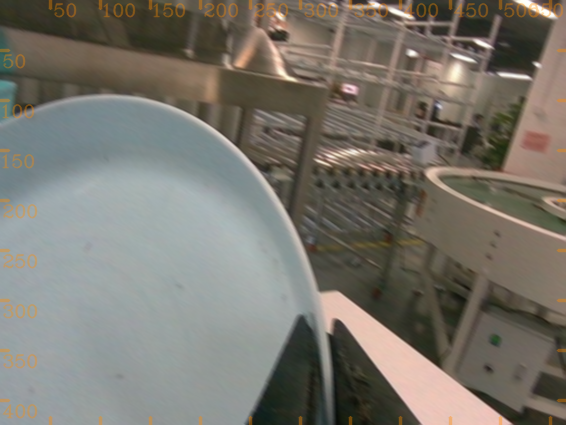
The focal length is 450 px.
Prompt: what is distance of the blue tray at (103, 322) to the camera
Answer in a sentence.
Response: From the viewpoint of this photo, the blue tray at (103, 322) is 5.0 inches away.

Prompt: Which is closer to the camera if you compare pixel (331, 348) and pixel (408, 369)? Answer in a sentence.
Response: When pixel (331, 348) and pixel (408, 369) are compared by distance to the camera, the closer is pixel (331, 348).

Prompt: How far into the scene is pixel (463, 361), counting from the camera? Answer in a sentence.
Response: The depth of pixel (463, 361) is 67.6 inches.

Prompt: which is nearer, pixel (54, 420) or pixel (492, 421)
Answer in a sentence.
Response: Between pixel (54, 420) and pixel (492, 421), the lens is nearest to pixel (54, 420).

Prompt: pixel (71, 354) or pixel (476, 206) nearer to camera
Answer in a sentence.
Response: In the depth comparison of pixel (71, 354) and pixel (476, 206), the closer one is pixel (71, 354).

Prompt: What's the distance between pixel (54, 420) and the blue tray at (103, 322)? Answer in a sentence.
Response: A string stretched from pixel (54, 420) to the blue tray at (103, 322) would measure 1.2 inches.

